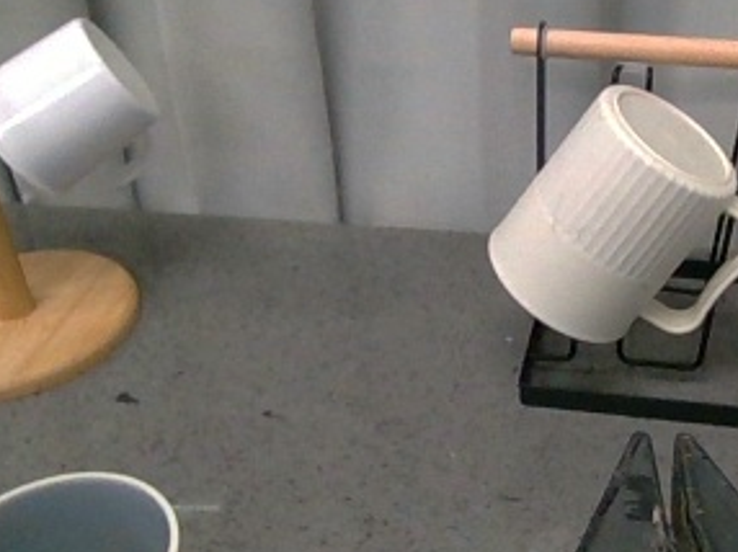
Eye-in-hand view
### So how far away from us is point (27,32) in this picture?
Close to 654 millimetres.

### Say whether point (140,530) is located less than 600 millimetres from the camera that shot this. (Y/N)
Y.

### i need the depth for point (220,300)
Estimated at 633 millimetres.

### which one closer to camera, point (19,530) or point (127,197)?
It looks like point (19,530) is nearer.

